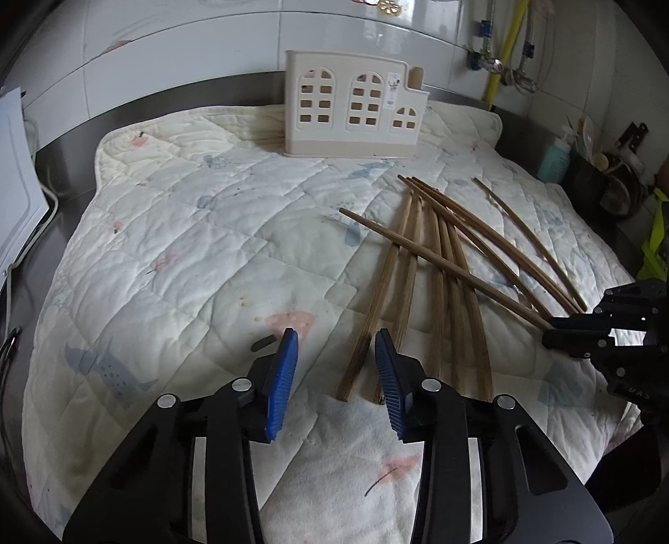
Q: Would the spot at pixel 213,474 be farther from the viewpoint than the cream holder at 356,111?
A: no
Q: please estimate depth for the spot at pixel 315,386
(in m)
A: Depth: 0.116 m.
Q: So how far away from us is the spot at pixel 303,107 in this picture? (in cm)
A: It's 26.5 cm away.
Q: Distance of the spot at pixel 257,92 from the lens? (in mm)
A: Maybe 299 mm.
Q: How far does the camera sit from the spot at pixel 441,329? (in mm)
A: Roughly 142 mm from the viewpoint.
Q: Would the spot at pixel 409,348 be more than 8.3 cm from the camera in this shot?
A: yes
